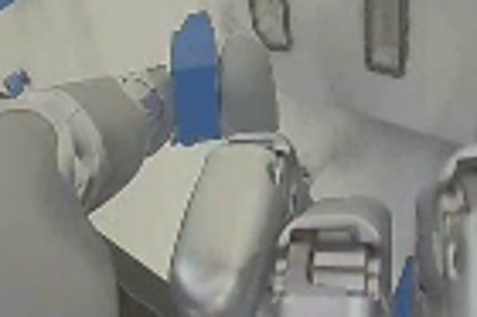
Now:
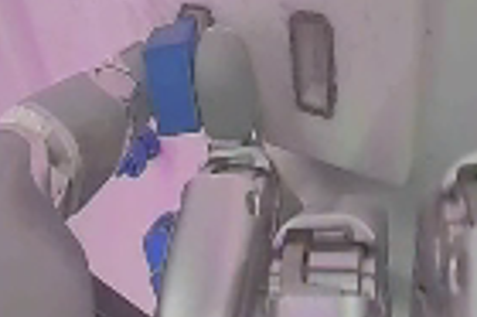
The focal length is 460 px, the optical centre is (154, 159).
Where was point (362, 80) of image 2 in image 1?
[434, 39]
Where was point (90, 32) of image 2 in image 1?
[150, 1]
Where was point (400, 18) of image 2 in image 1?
out of view
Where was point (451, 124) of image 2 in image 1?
out of view
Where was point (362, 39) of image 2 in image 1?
out of view
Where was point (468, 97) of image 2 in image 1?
out of view
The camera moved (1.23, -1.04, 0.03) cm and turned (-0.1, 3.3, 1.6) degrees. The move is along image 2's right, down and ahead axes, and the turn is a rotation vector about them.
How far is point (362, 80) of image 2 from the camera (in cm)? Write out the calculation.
Same point in image 1: (434, 39)
Lens distortion: too large to triangulate
Depth ≈ 10.4 cm
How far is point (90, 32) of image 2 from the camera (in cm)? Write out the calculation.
Same point in image 1: (150, 1)
Lens distortion: too large to triangulate
Depth ≈ 18.2 cm
